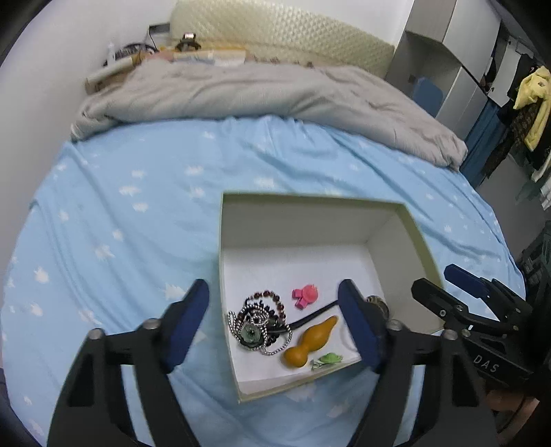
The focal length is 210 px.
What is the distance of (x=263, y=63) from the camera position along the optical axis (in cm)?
86.0

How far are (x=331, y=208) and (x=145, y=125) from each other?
0.497 meters

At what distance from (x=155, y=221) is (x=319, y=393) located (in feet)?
1.038

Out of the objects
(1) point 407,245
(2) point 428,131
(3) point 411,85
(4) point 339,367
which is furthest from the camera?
(3) point 411,85

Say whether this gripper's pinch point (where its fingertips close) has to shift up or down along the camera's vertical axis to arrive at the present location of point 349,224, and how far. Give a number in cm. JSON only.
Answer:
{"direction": "up", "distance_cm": 3.8}

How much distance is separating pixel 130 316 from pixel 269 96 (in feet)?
1.859

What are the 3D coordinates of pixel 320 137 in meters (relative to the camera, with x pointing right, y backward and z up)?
(0.126, -0.521, 0.240)

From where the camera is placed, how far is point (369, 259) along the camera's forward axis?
12.36 inches

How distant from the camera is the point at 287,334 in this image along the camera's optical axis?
225mm

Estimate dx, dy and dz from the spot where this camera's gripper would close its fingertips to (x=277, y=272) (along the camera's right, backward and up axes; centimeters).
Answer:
(0.7, -14.1, -2.5)

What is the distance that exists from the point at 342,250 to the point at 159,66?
3.184 ft

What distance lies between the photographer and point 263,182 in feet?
1.204

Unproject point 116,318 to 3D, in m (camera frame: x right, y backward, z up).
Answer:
(-0.187, -0.184, -0.109)

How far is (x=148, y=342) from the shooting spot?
2.40 inches

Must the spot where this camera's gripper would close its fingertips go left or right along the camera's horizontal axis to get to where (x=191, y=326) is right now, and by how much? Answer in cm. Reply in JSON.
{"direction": "left", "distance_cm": 3.7}

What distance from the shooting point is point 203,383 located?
0.559ft

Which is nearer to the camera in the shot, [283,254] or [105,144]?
[283,254]

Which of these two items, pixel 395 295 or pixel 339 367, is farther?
pixel 395 295

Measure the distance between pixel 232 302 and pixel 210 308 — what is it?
0.027 m

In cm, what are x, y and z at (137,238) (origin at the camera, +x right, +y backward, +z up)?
(-19.1, -25.4, -1.7)

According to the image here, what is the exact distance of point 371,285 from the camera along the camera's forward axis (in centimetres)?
28.8

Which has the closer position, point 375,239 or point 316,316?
point 316,316

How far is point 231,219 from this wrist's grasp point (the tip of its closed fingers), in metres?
0.111

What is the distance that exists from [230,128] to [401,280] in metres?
0.473

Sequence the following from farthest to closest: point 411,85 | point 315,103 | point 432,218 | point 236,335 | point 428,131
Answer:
1. point 411,85
2. point 428,131
3. point 315,103
4. point 432,218
5. point 236,335

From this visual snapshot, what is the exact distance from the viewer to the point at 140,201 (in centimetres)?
29.4

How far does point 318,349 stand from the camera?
209mm
